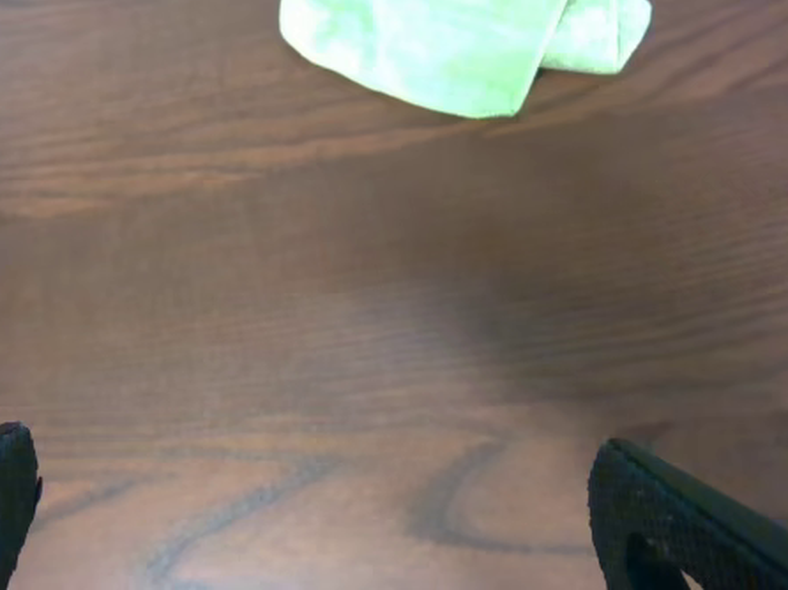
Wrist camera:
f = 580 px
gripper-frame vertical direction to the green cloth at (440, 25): up
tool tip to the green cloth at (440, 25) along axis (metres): 0.320
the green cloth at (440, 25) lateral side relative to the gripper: right
